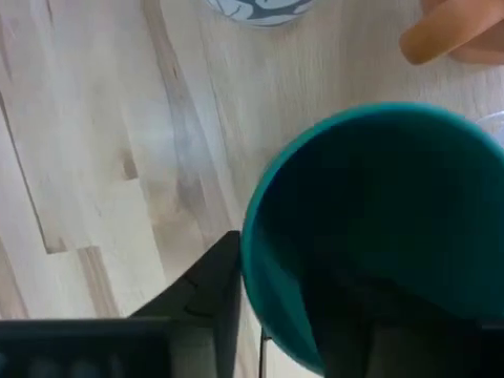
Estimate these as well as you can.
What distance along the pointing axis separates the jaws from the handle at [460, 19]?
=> Around 23 mm
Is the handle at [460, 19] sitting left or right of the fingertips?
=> Right
